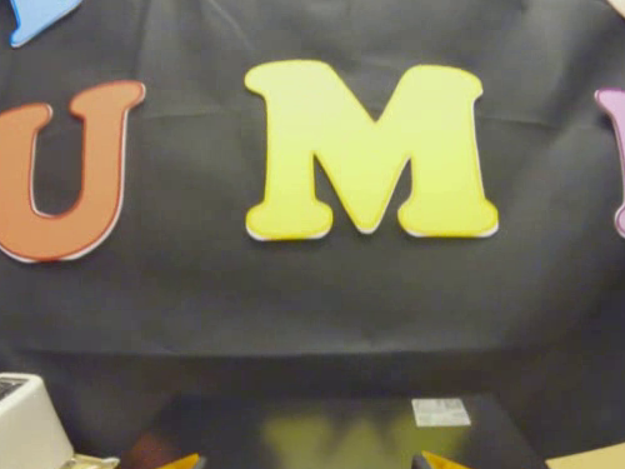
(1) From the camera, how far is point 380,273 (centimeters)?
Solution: ~54.0 centimetres.
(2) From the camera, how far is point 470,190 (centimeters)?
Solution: ~54.6 centimetres.
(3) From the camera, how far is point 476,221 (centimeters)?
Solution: ~54.2 centimetres.
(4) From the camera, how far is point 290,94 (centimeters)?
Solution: ~56.3 centimetres.
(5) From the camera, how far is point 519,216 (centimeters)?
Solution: ~53.9 centimetres.
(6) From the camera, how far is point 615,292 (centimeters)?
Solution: ~51.5 centimetres.
